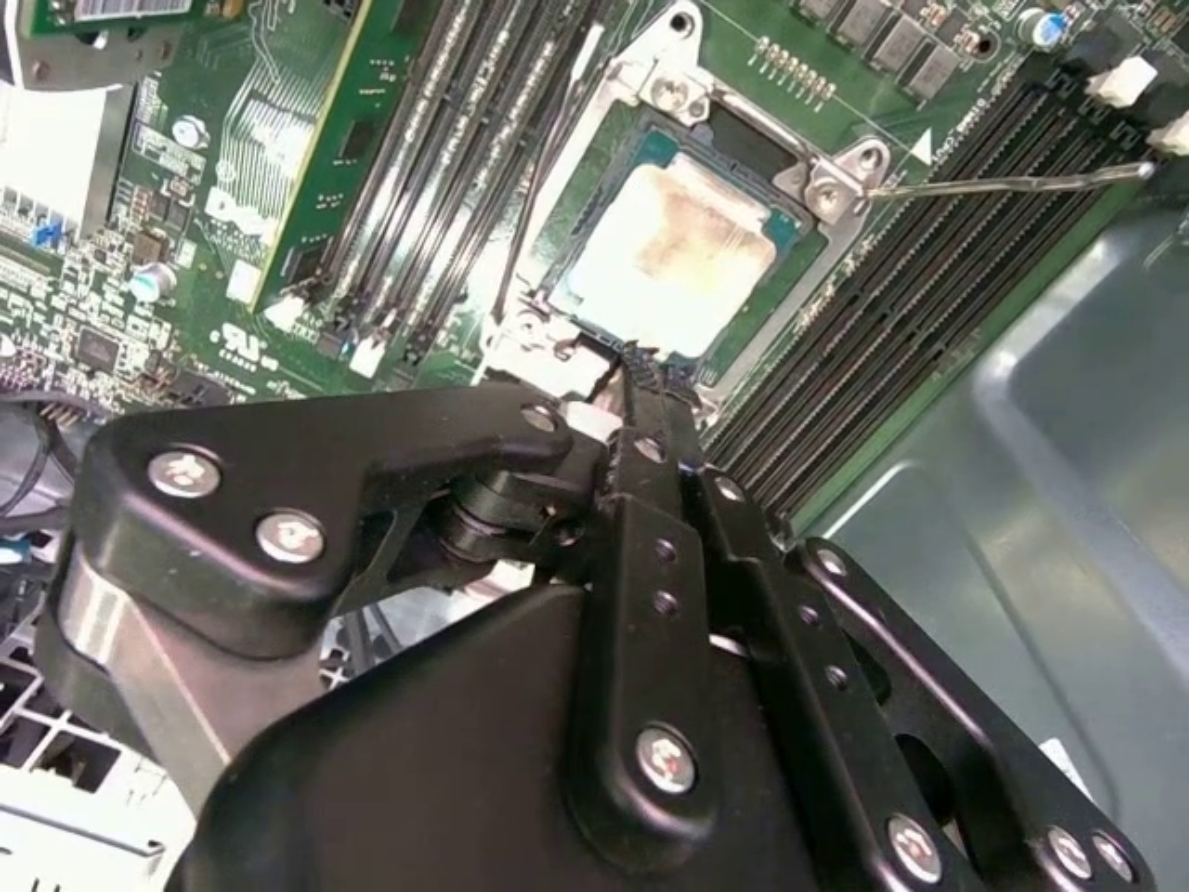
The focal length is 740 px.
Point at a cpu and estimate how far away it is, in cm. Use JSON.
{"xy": [664, 248], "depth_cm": 18.7}
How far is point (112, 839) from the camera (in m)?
0.220
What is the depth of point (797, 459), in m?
0.227
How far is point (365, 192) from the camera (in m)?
0.187
